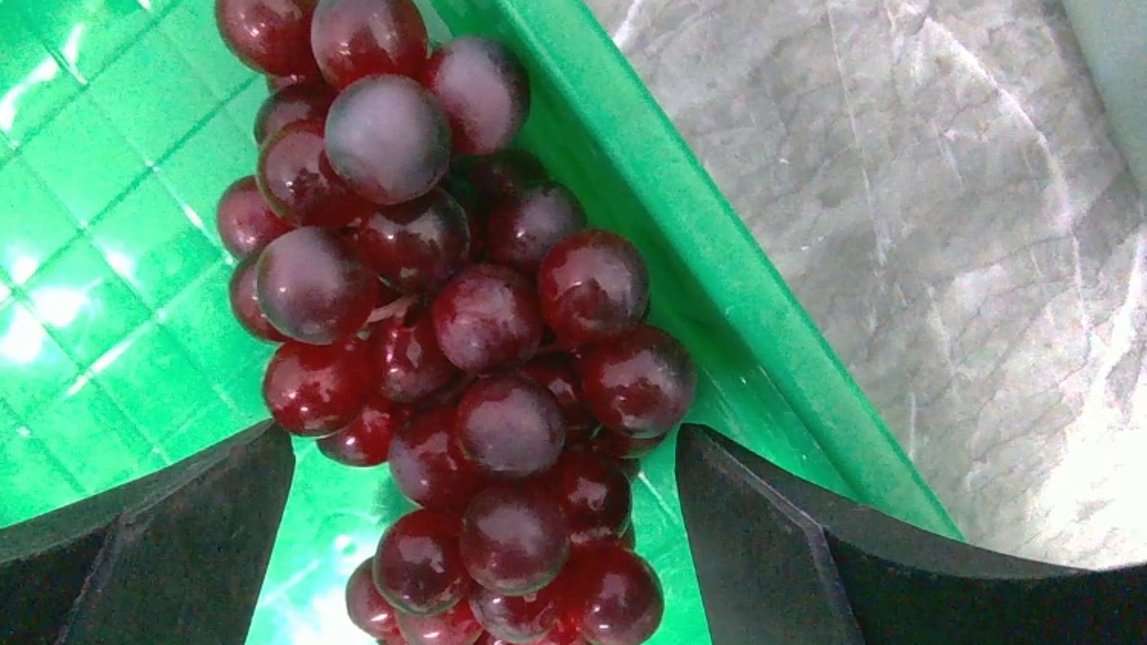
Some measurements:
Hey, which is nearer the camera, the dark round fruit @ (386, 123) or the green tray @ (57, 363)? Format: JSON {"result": "dark round fruit"}
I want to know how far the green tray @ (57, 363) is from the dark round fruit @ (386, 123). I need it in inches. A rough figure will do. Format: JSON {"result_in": 5}
